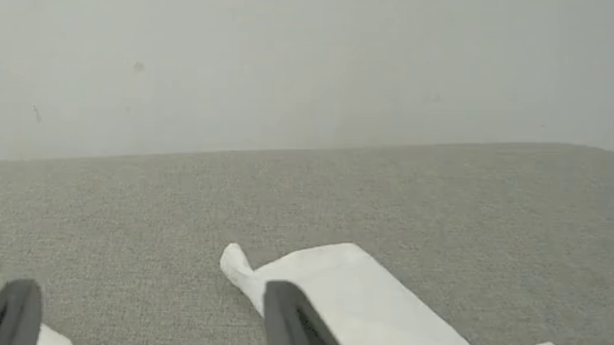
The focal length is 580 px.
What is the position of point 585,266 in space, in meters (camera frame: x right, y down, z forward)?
(0.155, 0.056, 0.380)

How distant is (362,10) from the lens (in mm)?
638

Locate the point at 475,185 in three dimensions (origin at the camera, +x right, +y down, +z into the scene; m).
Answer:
(0.119, 0.011, 0.472)

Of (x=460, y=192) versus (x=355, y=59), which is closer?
(x=460, y=192)

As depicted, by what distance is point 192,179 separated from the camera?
452 millimetres

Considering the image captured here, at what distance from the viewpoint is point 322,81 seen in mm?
670

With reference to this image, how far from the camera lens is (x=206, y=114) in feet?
2.195

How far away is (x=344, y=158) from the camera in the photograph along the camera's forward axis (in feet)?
1.658

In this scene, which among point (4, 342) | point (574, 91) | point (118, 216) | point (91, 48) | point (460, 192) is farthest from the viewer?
point (574, 91)

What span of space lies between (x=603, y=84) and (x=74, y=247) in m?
0.597

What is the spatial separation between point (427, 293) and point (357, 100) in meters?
0.376

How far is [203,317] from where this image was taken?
297 mm

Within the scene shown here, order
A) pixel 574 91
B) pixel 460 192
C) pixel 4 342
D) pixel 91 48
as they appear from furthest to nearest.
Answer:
pixel 574 91 > pixel 91 48 > pixel 460 192 > pixel 4 342

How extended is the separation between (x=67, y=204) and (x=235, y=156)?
0.152 m

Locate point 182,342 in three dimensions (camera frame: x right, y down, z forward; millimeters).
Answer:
(-60, 84, 279)

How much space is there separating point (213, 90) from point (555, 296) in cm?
41.7

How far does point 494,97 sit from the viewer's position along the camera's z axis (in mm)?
706

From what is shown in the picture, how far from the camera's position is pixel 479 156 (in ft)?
1.741

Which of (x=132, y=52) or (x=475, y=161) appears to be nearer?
(x=475, y=161)

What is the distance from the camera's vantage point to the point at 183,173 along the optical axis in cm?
46.0

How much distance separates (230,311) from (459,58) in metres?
0.462

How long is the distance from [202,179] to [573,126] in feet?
1.522

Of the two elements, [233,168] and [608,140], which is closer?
[233,168]
